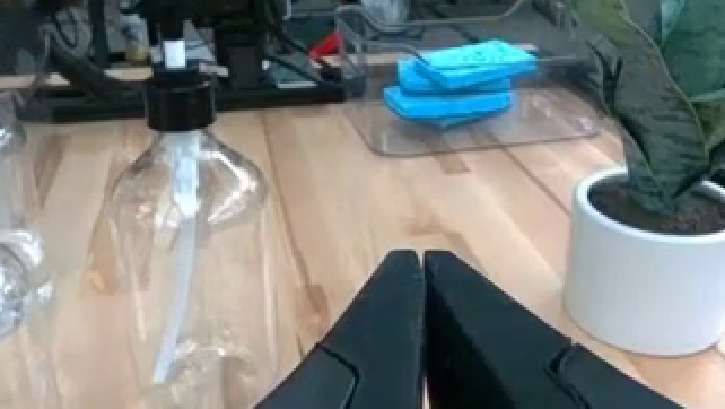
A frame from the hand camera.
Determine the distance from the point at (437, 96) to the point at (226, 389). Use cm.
40.9 centimeters.
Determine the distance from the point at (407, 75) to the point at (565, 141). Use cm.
16.0 centimeters.
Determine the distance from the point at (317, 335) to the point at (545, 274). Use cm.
15.7 centimeters.
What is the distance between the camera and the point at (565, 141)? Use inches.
26.8 inches.
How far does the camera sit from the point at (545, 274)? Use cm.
47.9 centimeters.
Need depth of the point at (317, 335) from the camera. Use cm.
42.4 centimeters.
